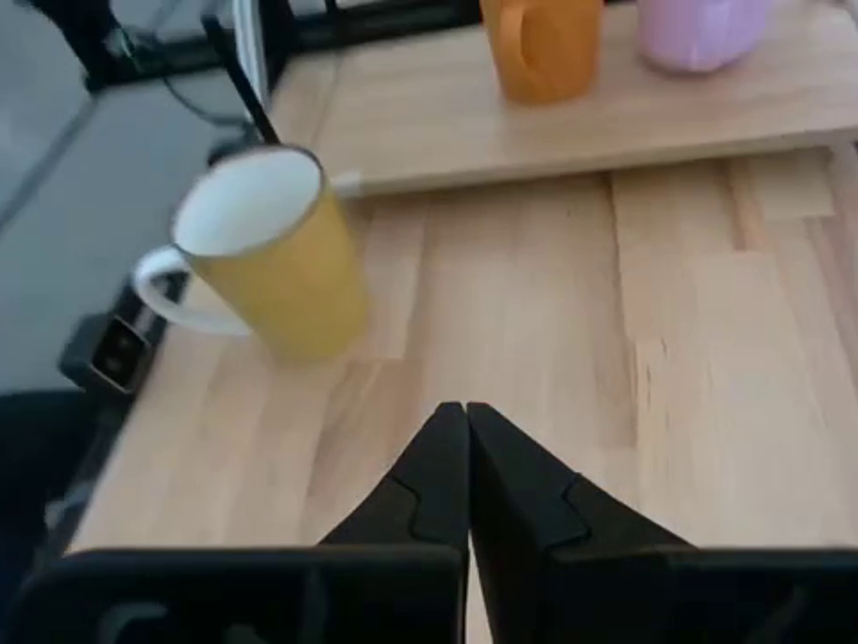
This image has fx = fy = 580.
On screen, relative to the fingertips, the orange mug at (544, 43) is higher.
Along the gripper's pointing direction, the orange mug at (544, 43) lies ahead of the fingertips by 0.329 m.
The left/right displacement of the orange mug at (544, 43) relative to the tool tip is 0.073 m right.
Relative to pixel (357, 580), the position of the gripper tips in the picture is higher.
